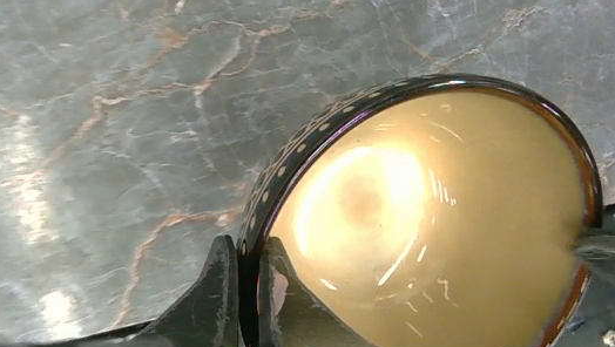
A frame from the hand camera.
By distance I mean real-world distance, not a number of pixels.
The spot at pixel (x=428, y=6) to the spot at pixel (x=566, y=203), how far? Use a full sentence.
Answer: Measured point to point, the spot at pixel (x=428, y=6) and the spot at pixel (x=566, y=203) are 156 mm apart.
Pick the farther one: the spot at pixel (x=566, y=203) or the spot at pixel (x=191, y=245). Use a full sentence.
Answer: Between the spot at pixel (x=566, y=203) and the spot at pixel (x=191, y=245), the more distant from the lens is the spot at pixel (x=191, y=245).
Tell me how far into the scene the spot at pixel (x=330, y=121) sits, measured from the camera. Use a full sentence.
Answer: The camera is separated from the spot at pixel (x=330, y=121) by 127 mm.
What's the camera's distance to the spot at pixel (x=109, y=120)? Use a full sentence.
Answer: Judging by eye, the spot at pixel (x=109, y=120) is 233 mm from the camera.
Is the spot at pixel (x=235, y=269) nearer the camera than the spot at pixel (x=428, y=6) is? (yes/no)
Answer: Yes
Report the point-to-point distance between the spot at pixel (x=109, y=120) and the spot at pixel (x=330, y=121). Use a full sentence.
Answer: As the crow flies, the spot at pixel (x=109, y=120) to the spot at pixel (x=330, y=121) is 146 mm.
